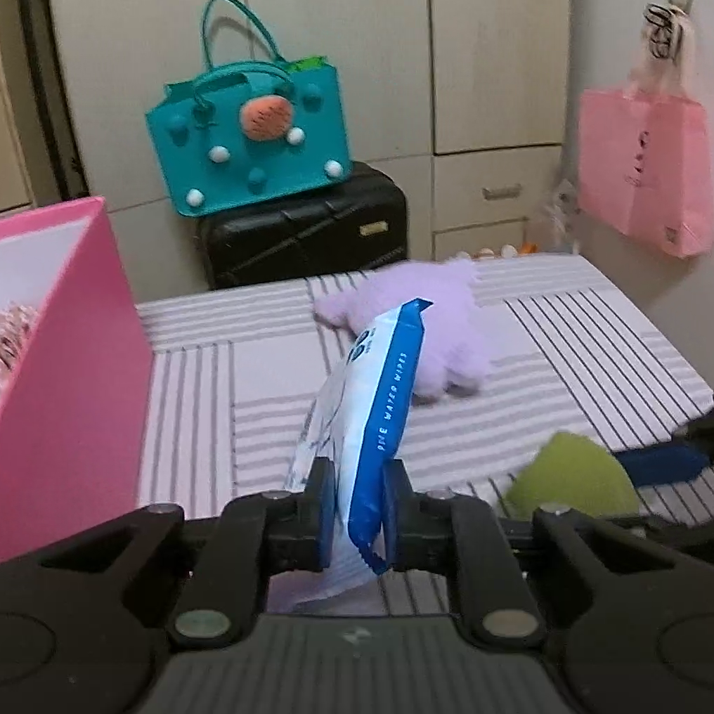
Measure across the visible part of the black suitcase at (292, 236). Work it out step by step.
Real size ≈ 34.0 cm
Edges: (205, 263), (406, 203)
Apparent size = √((406 − 205)² + (263 − 203)²) = 210 px
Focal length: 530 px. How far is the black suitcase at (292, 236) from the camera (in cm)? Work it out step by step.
Distance = focal length × real size ÷ apparent size = 530 × 34.0 ÷ 210 = 85.8 cm
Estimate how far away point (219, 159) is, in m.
0.732
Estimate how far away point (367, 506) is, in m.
0.135
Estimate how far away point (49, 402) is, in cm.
14.9
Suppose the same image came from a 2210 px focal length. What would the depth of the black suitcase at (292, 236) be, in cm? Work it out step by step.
Distance = focal length × real size ÷ apparent size = 2210 × 34.0 ÷ 210 = 357.8 cm
